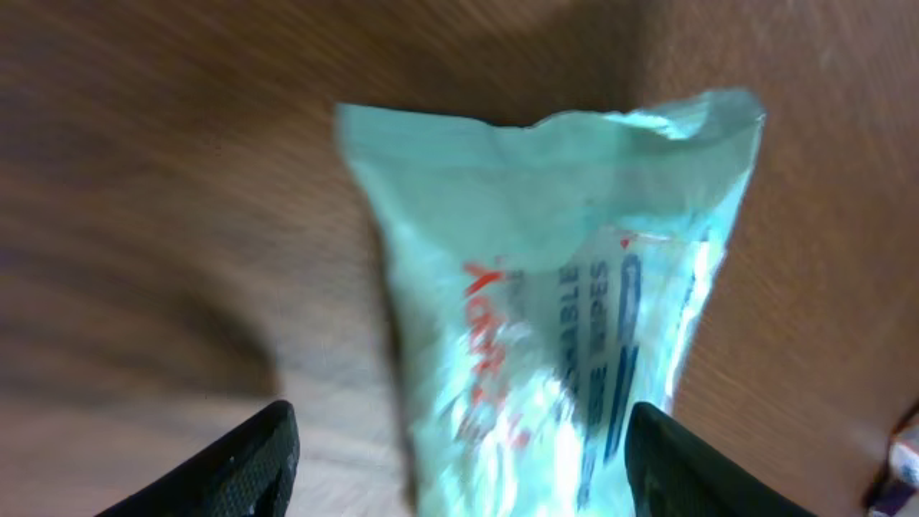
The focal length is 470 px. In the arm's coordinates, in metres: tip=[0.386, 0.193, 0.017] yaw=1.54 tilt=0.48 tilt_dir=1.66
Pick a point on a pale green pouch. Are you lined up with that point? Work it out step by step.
Pale green pouch: at (556, 221)
Going straight down, the gripper lands at: (417, 377)
Offset right in the picture ≈ 0.031 m
Offset up in the picture ≈ 0.037 m
Picture right, in the arm's axes = (cos(yaw), sin(yaw)) = (cos(1.54), sin(1.54)) = (0.031, 1.000)
Picture up, in the arm's axes = (-sin(yaw), cos(yaw)) = (-1.000, 0.031)
Move = offset right × picture right + offset up × picture up = 0.031 × (0.031, 1.000) + 0.037 × (-1.000, 0.031) = (-0.036, 0.032) m
New position = tip + move = (0.386, 0.193) + (-0.036, 0.032) = (0.350, 0.225) m
Length of the move = √((-0.036)² + 0.032²) = 0.048 m
Lined up (within 0.02 m)? 0.048 ≥ 0.02, so no
